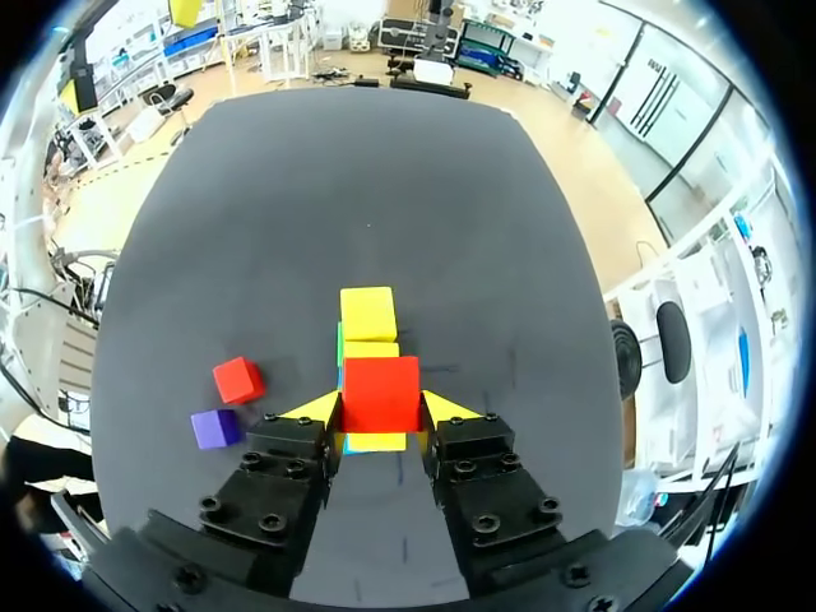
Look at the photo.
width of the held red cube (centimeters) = 3
